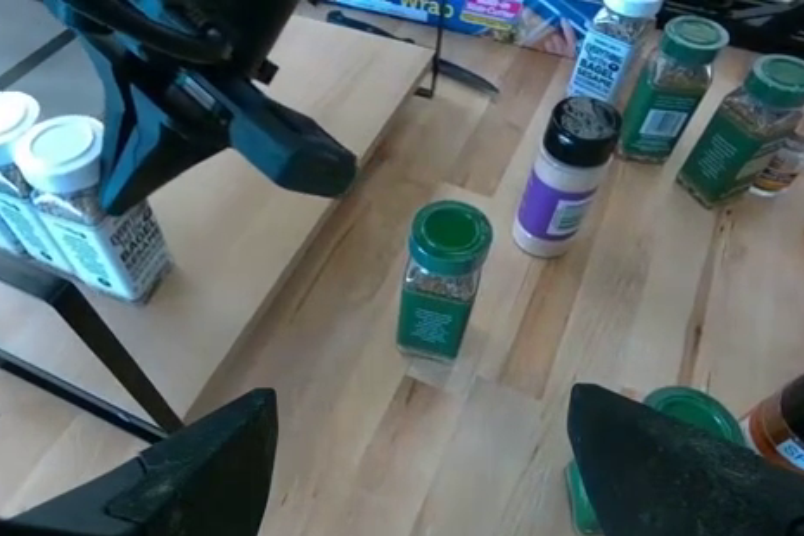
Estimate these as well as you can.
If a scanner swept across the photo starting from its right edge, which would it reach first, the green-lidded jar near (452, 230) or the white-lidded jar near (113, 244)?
the green-lidded jar
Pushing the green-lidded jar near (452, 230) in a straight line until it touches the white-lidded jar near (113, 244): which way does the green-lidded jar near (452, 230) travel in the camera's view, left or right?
left
